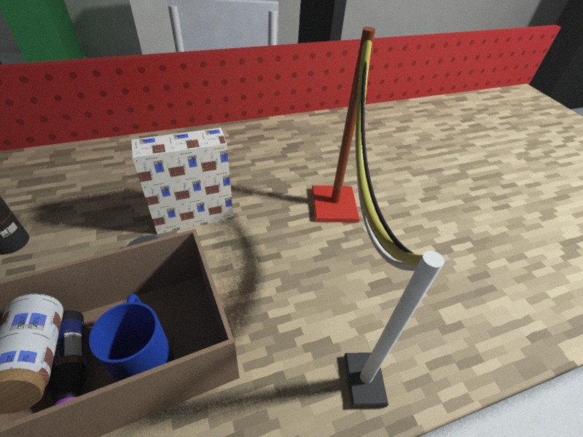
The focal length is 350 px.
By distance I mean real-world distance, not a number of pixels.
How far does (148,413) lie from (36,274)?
241 mm

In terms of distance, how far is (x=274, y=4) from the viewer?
134.7 cm

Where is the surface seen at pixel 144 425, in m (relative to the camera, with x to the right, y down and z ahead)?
(-0.195, 0.275, 0.465)

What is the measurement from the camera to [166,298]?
59.4cm

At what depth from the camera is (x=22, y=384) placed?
1.249 ft

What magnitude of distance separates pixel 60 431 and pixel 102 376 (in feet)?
0.340

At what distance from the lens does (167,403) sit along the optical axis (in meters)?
0.472

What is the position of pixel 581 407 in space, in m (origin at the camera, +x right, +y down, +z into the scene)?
(0.983, 0.642, 1.192)

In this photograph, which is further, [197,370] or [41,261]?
[41,261]

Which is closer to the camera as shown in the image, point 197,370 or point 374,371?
point 197,370

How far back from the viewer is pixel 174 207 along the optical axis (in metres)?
0.661

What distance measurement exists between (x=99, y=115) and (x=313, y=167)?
0.543 meters

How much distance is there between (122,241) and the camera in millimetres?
677

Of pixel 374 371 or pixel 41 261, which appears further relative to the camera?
pixel 41 261

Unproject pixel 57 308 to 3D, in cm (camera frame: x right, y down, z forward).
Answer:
(-31.9, 12.3, 47.9)

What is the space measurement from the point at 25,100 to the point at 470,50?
122.7 centimetres

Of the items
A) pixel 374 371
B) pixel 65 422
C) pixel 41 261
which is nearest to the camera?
pixel 65 422

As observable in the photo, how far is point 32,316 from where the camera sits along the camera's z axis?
0.440m

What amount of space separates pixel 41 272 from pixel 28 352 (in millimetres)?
121

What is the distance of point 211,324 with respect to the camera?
566 mm

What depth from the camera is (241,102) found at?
0.966 m

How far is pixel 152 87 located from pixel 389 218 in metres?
0.646

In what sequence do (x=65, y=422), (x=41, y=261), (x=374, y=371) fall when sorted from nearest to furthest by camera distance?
(x=65, y=422), (x=374, y=371), (x=41, y=261)
